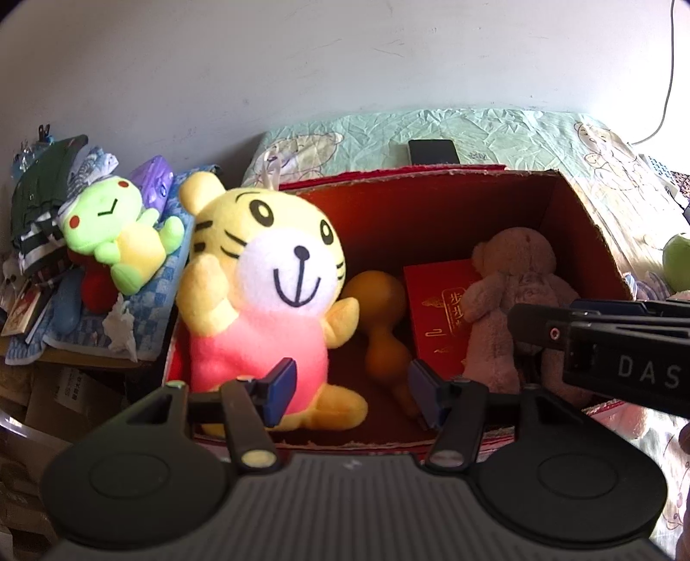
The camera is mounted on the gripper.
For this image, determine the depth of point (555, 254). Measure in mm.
243 millimeters

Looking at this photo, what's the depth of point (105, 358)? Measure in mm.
344 millimeters

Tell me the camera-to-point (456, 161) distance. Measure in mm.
429 millimeters

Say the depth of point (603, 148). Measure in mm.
438 millimeters

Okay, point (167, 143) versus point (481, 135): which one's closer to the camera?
point (481, 135)

